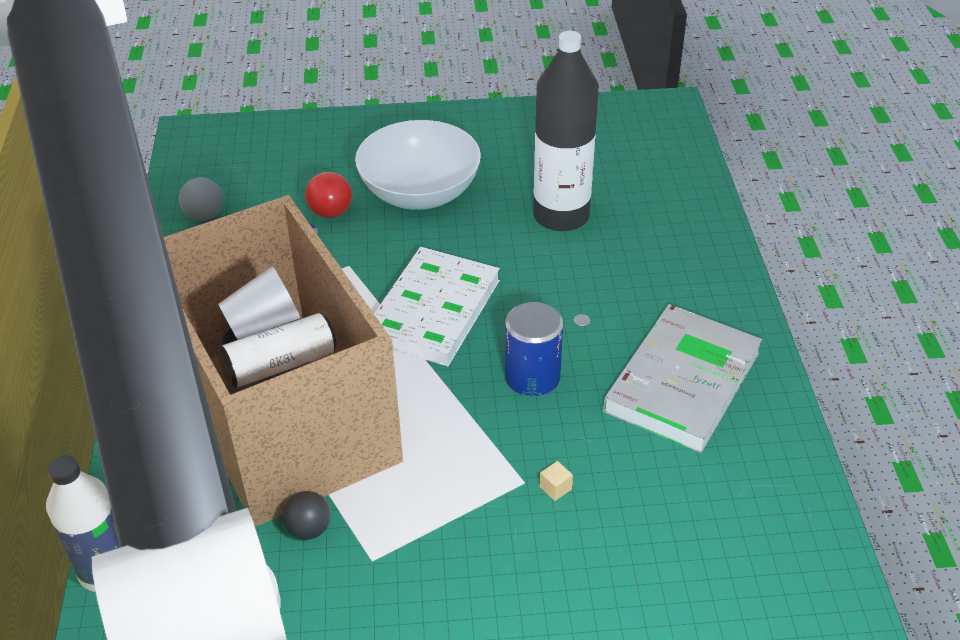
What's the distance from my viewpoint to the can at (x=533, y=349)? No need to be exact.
~1.5 metres
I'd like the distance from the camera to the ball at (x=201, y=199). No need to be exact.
~1.8 metres
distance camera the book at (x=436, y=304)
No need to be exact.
~1.6 metres
